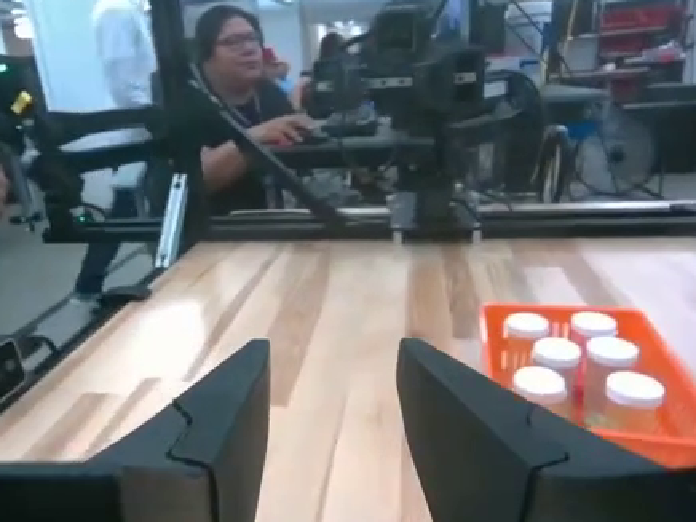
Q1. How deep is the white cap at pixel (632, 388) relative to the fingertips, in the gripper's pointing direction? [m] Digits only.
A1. 0.145

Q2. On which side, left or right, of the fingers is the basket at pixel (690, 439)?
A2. right

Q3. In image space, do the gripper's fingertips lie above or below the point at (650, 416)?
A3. above

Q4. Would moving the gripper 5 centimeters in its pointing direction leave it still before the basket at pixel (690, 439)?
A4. yes

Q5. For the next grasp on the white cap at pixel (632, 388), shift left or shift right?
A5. right

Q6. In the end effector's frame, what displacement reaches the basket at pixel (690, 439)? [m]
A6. right: 0.189, then down: 0.112, then forward: 0.114

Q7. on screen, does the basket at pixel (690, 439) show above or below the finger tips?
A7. below

